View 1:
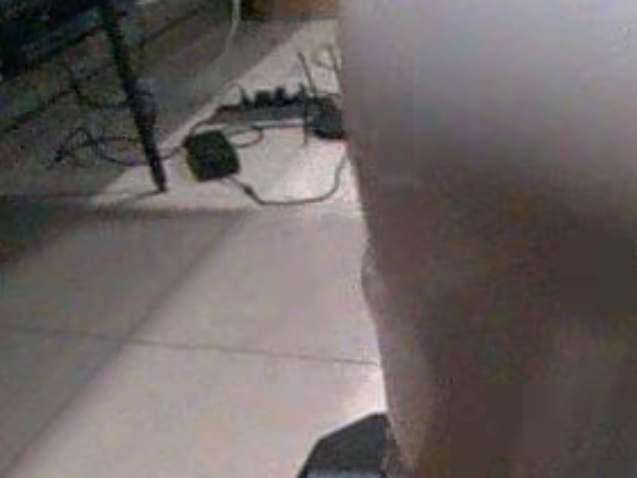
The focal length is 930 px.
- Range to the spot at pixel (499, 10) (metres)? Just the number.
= 0.05
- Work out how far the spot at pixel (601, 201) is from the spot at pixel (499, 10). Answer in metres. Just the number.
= 0.01
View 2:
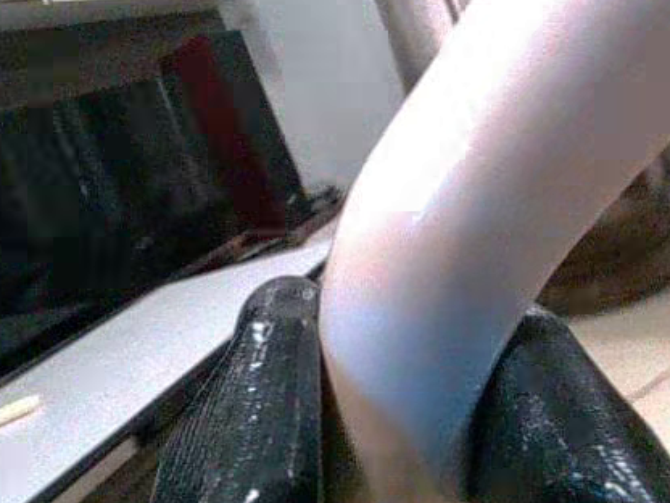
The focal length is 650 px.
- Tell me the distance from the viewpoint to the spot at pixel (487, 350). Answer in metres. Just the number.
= 0.07
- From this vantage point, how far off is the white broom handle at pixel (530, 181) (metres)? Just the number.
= 0.06
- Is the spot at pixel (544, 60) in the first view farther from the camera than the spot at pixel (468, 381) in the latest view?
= No
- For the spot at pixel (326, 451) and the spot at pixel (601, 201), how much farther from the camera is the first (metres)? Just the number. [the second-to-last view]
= 0.03
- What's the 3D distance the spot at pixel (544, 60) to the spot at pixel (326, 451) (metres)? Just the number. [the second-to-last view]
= 0.04
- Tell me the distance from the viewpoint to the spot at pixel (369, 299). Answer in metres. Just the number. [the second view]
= 0.07
